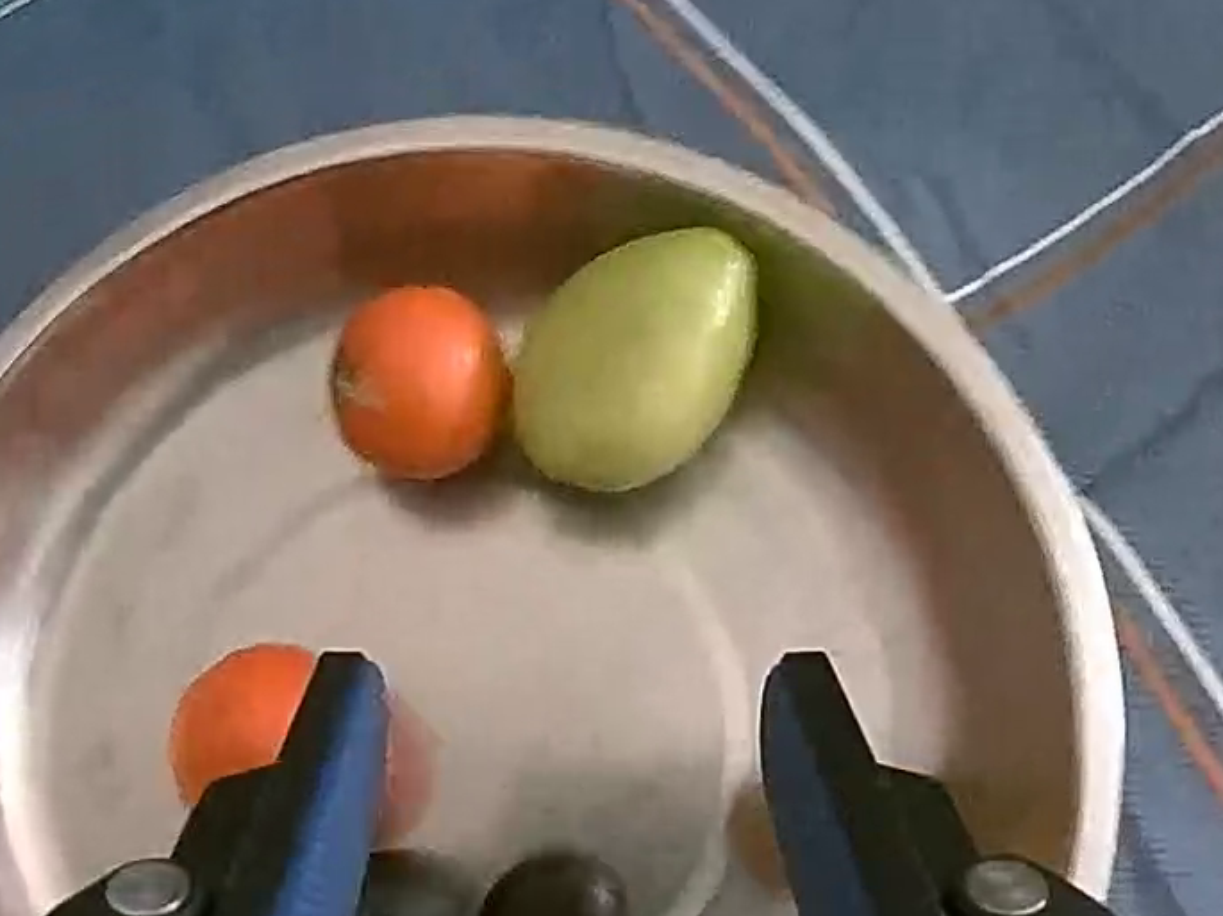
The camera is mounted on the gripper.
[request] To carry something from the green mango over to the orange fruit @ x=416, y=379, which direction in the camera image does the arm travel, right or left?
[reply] left
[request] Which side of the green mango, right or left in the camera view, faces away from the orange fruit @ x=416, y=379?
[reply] right
